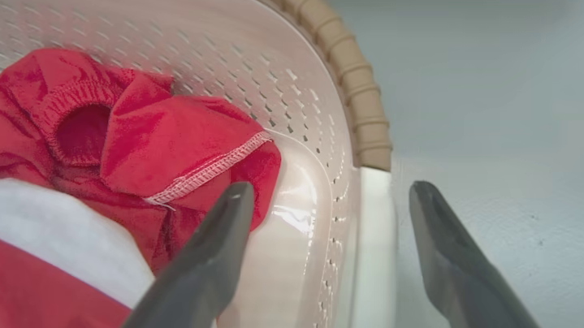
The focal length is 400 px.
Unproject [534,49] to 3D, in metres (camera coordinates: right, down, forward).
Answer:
(0.157, -0.075, 0.243)

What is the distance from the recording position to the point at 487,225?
226mm

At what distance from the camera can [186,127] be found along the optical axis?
0.623 ft

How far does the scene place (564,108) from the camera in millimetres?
230

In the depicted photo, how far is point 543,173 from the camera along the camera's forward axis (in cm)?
22.4

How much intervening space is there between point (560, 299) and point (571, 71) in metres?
0.142

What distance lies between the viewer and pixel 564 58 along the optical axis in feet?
0.778

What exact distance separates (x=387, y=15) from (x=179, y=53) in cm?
14.6

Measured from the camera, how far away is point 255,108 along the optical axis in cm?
20.4

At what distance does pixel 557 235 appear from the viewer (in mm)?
214

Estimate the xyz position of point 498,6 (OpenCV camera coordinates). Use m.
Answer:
(0.138, -0.106, 0.256)

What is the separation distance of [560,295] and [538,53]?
15.2 cm

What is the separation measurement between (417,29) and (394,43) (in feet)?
0.061

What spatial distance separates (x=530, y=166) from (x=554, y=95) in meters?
0.049

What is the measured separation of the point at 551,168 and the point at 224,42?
0.648ft

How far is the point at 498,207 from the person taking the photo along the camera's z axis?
8.91 inches

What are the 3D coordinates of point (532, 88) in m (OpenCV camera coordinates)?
(0.152, -0.048, 0.238)

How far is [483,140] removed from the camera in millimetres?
239
